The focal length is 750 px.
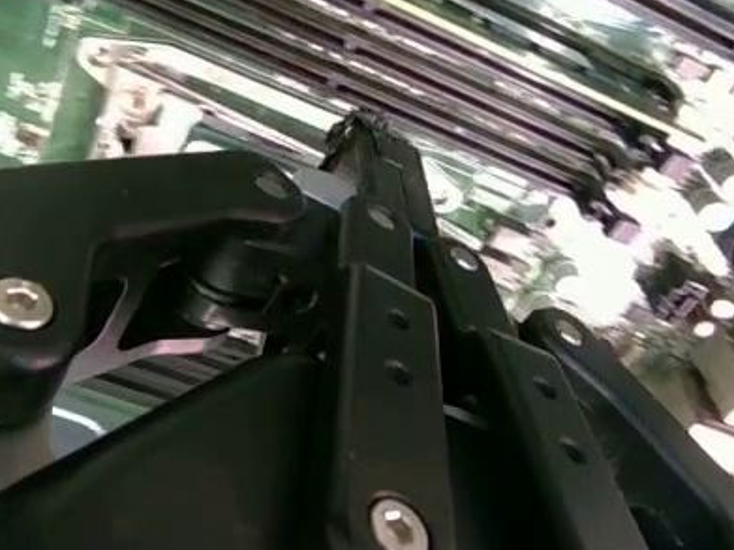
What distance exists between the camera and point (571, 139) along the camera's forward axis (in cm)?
18.7

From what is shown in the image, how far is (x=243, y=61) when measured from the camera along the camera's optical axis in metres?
0.17

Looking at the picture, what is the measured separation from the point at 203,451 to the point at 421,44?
0.407 feet

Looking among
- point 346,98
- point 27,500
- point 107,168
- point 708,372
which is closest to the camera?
point 27,500

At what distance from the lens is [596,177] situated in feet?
0.64

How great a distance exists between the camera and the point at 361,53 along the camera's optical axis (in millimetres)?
172

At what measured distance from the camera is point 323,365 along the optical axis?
90mm

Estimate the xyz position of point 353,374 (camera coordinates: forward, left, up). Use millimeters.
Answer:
(82, 2, -11)

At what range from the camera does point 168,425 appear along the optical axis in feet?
0.24

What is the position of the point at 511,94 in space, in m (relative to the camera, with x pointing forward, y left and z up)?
(0.182, -0.035, 0.044)

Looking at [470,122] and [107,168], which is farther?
[470,122]

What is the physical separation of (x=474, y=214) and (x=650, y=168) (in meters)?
0.05

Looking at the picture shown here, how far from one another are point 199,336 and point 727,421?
16.9 cm

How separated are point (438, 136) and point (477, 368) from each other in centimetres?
9.5

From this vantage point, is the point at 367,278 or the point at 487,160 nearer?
the point at 367,278

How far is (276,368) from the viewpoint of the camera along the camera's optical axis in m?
0.09

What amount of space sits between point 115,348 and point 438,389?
4.4cm

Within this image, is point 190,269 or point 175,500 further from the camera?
point 190,269

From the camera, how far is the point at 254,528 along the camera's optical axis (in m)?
0.07

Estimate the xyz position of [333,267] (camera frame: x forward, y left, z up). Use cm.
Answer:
(10.7, 0.5, 0.1)

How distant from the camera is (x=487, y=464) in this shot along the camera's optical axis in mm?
92

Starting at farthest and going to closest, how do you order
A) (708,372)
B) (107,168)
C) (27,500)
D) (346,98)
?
1. (708,372)
2. (346,98)
3. (107,168)
4. (27,500)
